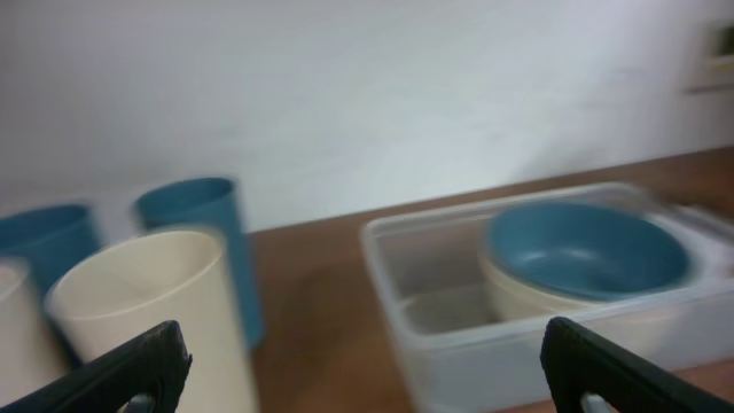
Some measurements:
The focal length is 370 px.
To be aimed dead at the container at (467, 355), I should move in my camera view down.
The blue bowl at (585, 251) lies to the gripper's right.
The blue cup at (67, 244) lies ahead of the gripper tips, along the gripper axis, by 16.5cm.
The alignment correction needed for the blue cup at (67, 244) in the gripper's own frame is 22.6cm left and 7.5cm down.
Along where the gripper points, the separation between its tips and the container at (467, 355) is 10.9cm.
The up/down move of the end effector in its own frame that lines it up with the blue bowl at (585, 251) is 15.0cm down.
